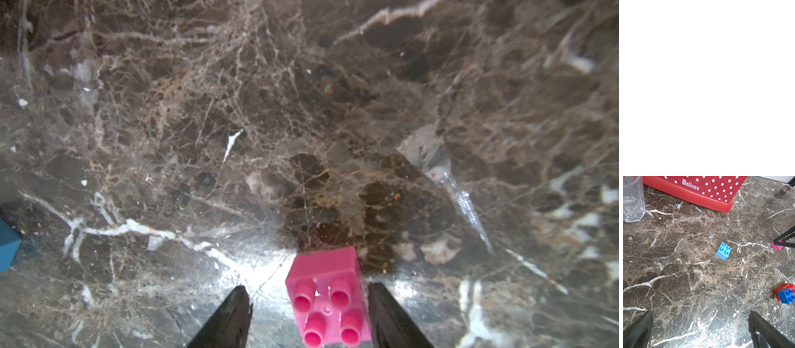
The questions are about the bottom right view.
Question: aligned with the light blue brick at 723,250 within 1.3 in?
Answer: no

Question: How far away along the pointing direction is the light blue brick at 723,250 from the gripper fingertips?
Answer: Close to 18.5 cm.

